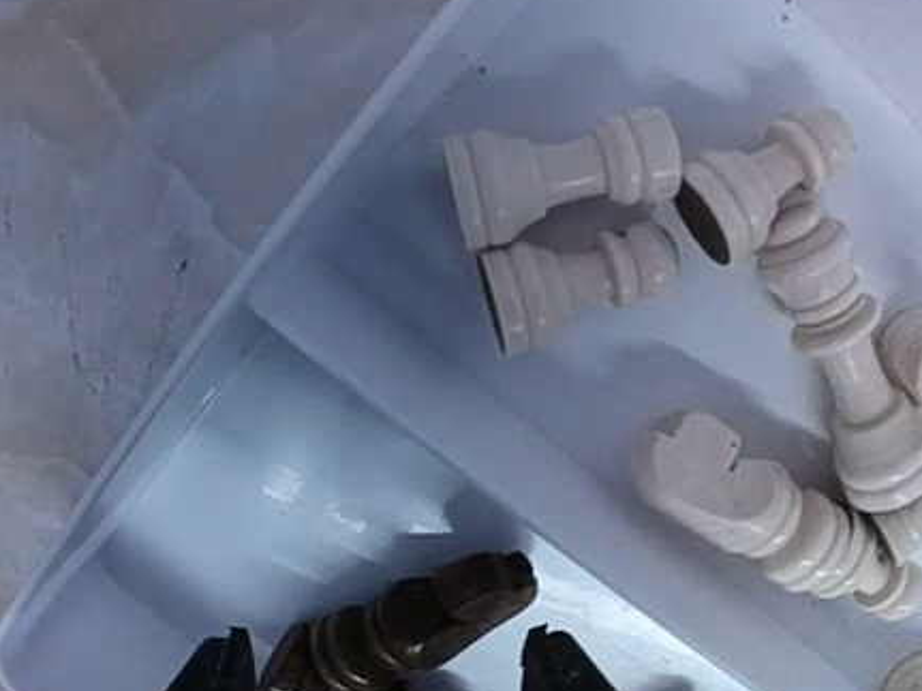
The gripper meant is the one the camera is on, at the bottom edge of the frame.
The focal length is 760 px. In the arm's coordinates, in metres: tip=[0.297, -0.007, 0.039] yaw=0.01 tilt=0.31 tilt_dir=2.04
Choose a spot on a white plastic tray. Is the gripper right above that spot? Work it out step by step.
White plastic tray: at (343, 437)
Going straight down, the gripper lands at: (402, 591)
Error right in the image: about -0.011 m
Error up in the image: about 0.022 m
Image right, in the arm's axes = (cos(yaw), sin(yaw)) = (cos(0.01), sin(0.01)) = (1.000, 0.010)
Image up, in the arm's axes = (-sin(yaw), cos(yaw)) = (-0.010, 1.000)
Move = error right * image right + error up * image up = -0.011 * (1.000, 0.010) + 0.022 * (-0.010, 1.000) = (-0.011, 0.022) m
Goal = tip + move = (0.297, -0.007) + (-0.011, 0.022) = (0.286, 0.015) m
Length of the move = sqrt((-0.011)^2 + 0.022^2) = 0.025 m
Lined up (within 0.02 m)? 0.025 >= 0.02, so no
